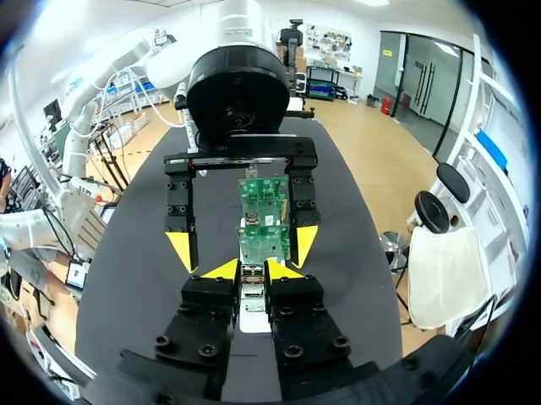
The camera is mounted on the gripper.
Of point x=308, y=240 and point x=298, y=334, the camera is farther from point x=308, y=240.
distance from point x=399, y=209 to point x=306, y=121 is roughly 1.300 meters
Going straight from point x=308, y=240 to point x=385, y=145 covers 2.650 meters.
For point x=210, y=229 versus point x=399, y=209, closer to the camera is point x=210, y=229.
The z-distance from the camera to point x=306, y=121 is 0.694 meters.
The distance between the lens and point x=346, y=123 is 2.359 meters.
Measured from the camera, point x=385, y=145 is 1.982 meters away.
